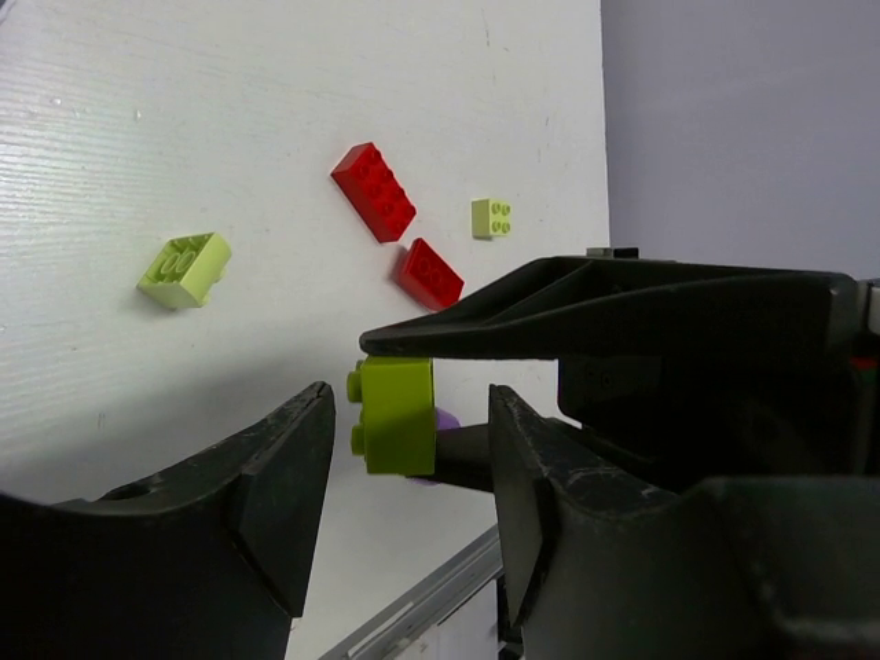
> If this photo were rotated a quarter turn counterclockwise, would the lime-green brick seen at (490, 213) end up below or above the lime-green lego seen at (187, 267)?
above
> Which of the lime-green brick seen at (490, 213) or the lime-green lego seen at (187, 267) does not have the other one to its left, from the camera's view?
the lime-green lego
